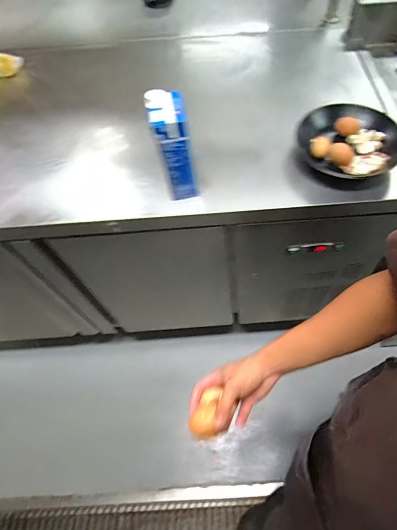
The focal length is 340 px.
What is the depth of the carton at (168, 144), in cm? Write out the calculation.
Edge pixels: (161, 89), (184, 199)
Actual size ~ 22.8 cm
Size in pixels = sqrt((184 - 161)**2 + (199 - 89)**2) = 112 px
Distance from the camera = focal length * actual size / size in pixels = 340 * 22.8 / 112 = 69.2 cm
